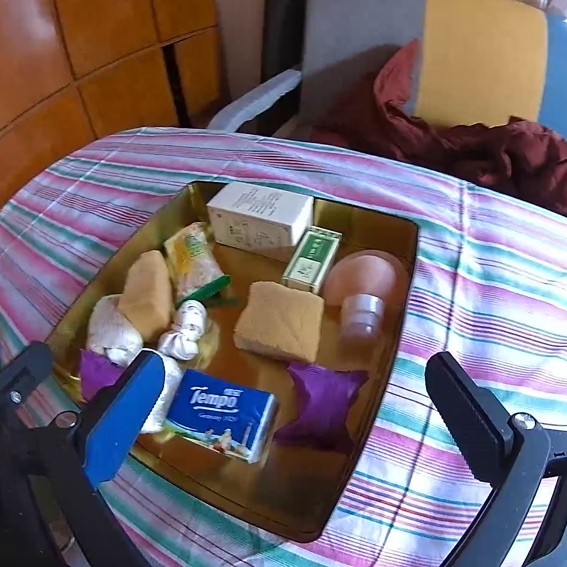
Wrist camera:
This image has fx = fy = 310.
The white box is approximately 7.0 cm in width.
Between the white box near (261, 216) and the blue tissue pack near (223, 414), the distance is 17.9 cm.
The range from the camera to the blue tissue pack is 19.4 cm.
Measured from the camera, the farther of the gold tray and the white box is the white box.
